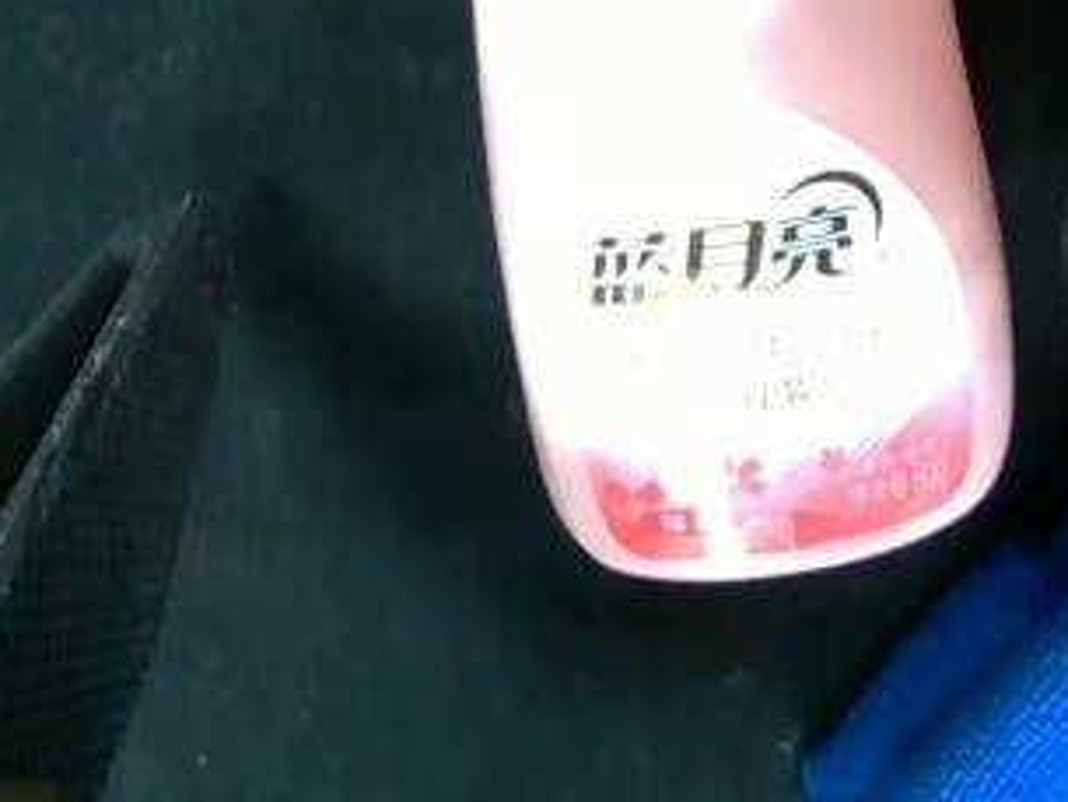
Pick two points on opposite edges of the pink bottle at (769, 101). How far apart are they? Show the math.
Physical size ≈ 4.5 cm
Edges: (483, 107), (966, 97)
Size in the image = √((966 − 483)² + (107 − 97)²) = 483 px
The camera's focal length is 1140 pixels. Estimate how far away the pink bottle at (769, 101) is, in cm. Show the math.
Depth = focal length × physical size ÷ size in the image = 1140 × 4.5 ÷ 483 = 10.6 cm
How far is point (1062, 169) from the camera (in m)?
0.133
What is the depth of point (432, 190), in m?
0.134
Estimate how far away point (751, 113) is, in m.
0.101
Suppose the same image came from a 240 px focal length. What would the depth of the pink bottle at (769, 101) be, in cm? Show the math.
Depth = focal length × physical size ÷ size in the image = 240 × 4.5 ÷ 483 = 2.2 cm
